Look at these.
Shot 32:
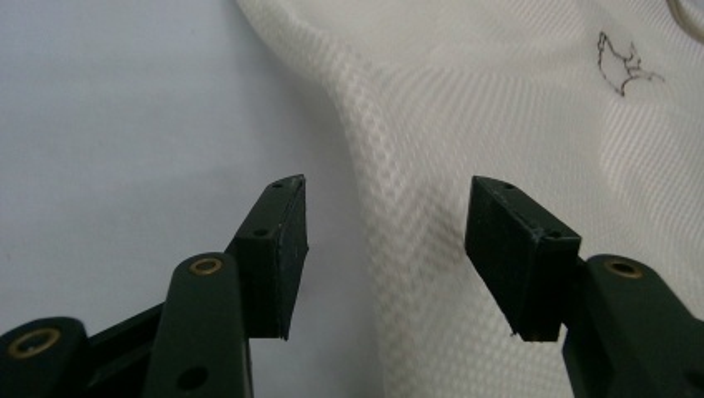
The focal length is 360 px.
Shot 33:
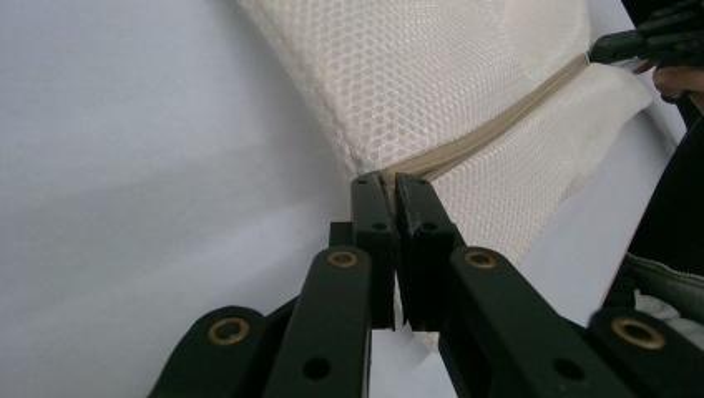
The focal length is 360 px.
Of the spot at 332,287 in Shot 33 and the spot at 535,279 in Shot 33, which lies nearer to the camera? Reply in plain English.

The spot at 332,287 in Shot 33 is the nearer one.

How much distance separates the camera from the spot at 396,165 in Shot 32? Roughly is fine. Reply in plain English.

Roughly 4in from the viewpoint.

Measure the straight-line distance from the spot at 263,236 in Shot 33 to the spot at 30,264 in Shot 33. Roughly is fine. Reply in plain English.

3in

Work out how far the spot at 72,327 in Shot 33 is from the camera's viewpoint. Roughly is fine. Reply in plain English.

About 4in from the camera.

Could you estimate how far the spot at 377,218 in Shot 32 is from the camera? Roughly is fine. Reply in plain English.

The depth is 4in.

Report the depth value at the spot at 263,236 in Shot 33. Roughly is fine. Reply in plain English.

It's about 6in away.

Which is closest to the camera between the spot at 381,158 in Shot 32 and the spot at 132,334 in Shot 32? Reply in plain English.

The spot at 132,334 in Shot 32 is closer to the camera.

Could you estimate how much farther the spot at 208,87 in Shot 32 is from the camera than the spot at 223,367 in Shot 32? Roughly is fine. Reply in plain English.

Estimated 5in.

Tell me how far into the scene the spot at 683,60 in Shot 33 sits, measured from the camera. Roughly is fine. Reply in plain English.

13in.

